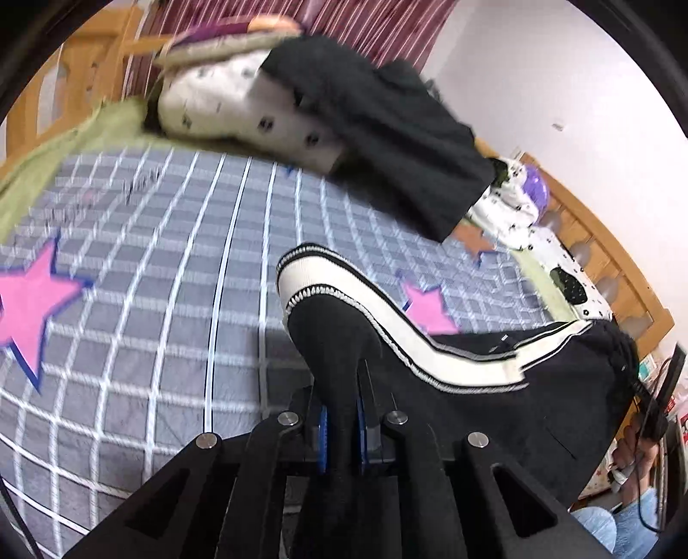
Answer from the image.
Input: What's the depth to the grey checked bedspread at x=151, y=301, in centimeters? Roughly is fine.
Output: approximately 19 centimeters
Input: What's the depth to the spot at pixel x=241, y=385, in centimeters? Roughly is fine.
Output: approximately 18 centimeters
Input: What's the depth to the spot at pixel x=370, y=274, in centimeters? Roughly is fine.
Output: approximately 33 centimeters
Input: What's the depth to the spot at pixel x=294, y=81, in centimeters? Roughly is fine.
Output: approximately 31 centimeters
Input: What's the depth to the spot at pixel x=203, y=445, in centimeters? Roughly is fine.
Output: approximately 6 centimeters
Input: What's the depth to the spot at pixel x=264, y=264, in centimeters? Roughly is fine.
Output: approximately 27 centimeters
